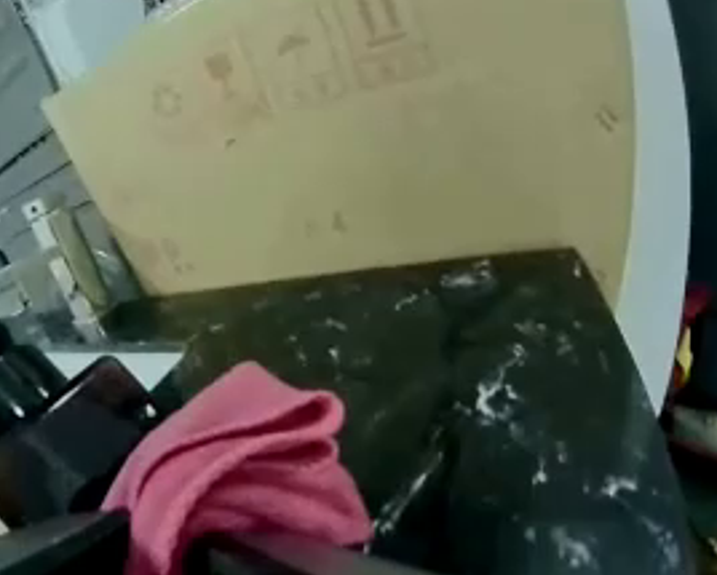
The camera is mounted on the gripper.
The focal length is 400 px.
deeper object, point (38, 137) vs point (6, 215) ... point (6, 215)
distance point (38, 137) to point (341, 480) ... 92 cm
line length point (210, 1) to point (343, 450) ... 31 cm
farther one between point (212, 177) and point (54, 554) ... point (212, 177)
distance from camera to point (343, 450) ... 19 cm
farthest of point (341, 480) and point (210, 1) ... point (210, 1)
